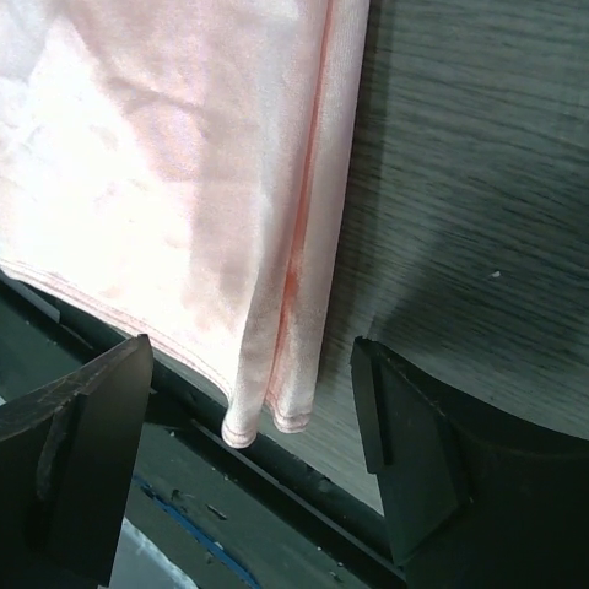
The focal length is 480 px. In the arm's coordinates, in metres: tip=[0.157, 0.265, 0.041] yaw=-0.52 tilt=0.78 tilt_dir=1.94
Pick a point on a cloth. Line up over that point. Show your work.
Cloth: at (156, 146)
Spot straight below the gripper: (282, 332)
Error right in the picture ≈ -0.067 m
Error up in the picture ≈ 0.054 m
Picture right, in the arm's axes = (cos(yaw), sin(yaw)) = (cos(-0.52), sin(-0.52)) = (0.868, -0.497)
Picture up, in the arm's axes = (-sin(yaw), cos(yaw)) = (0.497, 0.868)
Move = error right × picture right + error up × picture up = -0.067 × (0.868, -0.497) + 0.054 × (0.497, 0.868) = (-0.031, 0.080) m
New position = tip + move = (0.157, 0.265) + (-0.031, 0.080) = (0.126, 0.345) m
Distance to move = √((-0.031)² + 0.080²) = 0.086 m
Lined up to begin with (within 0.02 m)? 0.086 ≥ 0.02, so no
